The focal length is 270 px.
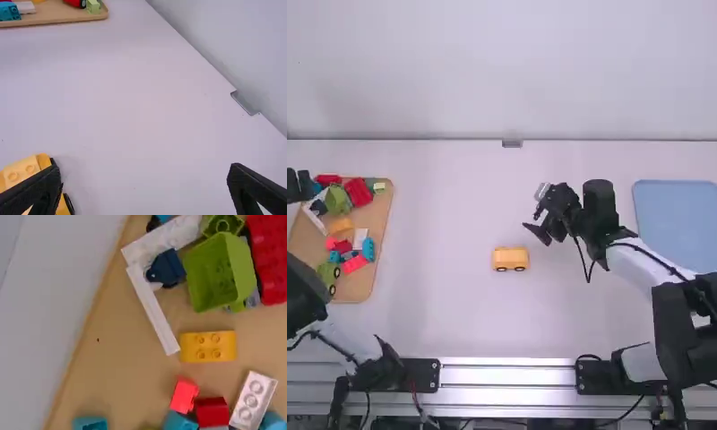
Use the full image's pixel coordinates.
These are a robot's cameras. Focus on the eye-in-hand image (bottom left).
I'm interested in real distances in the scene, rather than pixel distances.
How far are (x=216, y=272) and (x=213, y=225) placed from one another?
0.051 metres

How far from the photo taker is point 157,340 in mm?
312

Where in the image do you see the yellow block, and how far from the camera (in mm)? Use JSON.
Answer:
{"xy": [207, 346], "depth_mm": 282}

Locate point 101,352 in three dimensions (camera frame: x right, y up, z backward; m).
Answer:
(-0.050, -0.037, -0.324)

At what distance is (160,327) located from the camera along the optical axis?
269 mm

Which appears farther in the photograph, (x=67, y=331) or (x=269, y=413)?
(x=67, y=331)

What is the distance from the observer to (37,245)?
341 millimetres

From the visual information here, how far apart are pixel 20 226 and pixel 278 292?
306 millimetres

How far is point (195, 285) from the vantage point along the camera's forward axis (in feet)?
0.928

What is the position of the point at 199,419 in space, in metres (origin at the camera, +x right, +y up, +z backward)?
(0.059, -0.103, -0.275)

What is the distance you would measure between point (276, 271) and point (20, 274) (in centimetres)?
29.3

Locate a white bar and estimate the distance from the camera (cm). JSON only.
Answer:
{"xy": [153, 310], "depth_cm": 27.1}

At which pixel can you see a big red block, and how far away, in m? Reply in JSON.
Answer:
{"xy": [282, 252], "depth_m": 0.263}

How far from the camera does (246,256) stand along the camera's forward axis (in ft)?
0.813

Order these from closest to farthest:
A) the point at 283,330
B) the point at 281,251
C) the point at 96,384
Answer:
the point at 281,251
the point at 283,330
the point at 96,384

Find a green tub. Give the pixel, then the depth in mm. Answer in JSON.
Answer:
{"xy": [220, 273], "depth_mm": 252}

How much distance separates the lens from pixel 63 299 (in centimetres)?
33.5

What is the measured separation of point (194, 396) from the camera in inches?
10.91

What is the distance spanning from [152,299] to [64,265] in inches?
5.05

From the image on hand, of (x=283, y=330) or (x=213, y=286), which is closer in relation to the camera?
(x=213, y=286)

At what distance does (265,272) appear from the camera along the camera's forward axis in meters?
0.265
